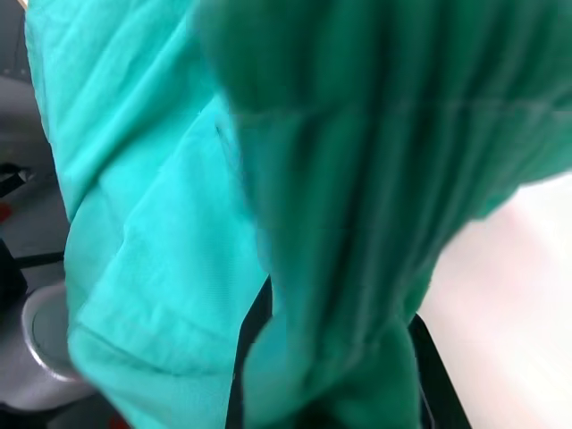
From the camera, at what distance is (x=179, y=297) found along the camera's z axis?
9.8cm

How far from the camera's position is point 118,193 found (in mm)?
115

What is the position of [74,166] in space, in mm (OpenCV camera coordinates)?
(-73, -17, 123)

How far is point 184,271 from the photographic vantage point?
0.326 feet

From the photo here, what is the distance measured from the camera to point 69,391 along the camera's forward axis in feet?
0.891

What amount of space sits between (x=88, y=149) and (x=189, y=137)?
40 millimetres

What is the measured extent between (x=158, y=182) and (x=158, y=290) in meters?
0.032

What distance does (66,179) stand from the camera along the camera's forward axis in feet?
0.409

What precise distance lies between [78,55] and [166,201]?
68mm

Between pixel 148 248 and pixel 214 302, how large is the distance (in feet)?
0.085

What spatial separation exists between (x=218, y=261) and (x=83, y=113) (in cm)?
7.7

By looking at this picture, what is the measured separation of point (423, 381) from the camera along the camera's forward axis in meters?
0.064

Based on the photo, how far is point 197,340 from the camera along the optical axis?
0.310 feet

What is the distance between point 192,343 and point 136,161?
0.062 meters

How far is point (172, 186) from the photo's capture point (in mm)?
106

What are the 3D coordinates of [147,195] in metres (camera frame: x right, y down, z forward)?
(-0.041, -0.006, 0.108)

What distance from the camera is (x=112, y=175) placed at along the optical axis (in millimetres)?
119

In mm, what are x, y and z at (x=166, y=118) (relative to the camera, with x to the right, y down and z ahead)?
(-39, -32, 118)
